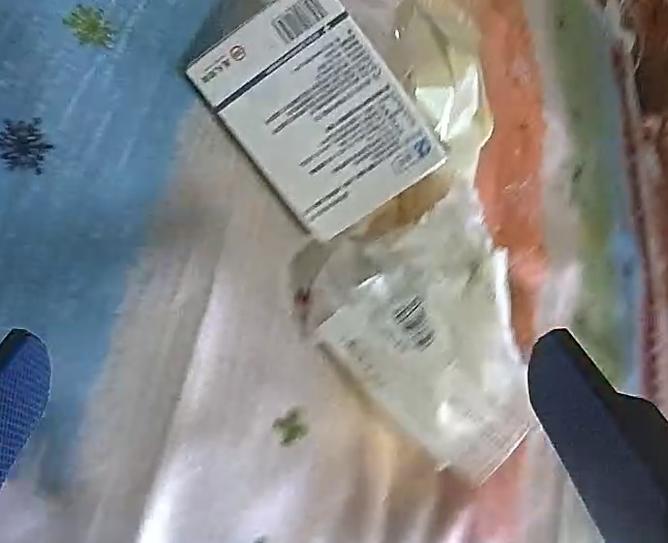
Euclidean distance the surface at (578, 372) to the surface at (564, 108) ... 22.8 inches
the surface at (199, 309) range from camera ... 8.9 inches
the surface at (99, 511) depth from viewpoint ... 7.2 inches
less depth (the surface at (490, 443) vs the surface at (578, 372)) ... The surface at (578, 372)
the surface at (663, 311) z distance from camera ... 29.4 inches
